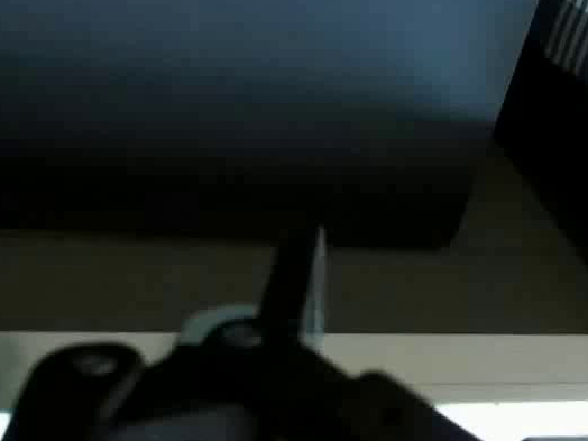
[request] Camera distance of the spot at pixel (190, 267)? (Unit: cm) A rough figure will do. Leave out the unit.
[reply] 58
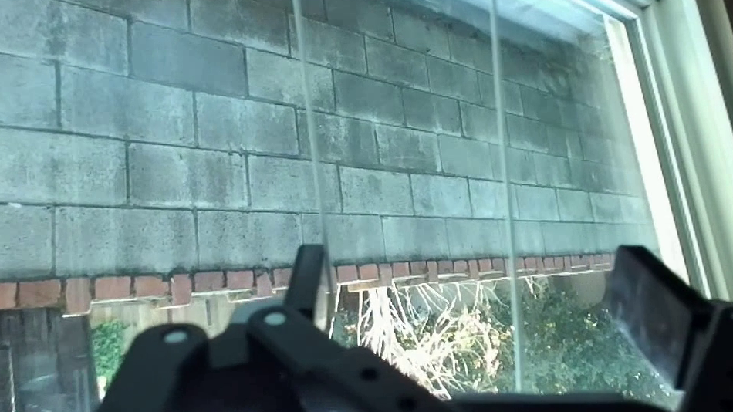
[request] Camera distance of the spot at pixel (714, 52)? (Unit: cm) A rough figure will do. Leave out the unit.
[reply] 64
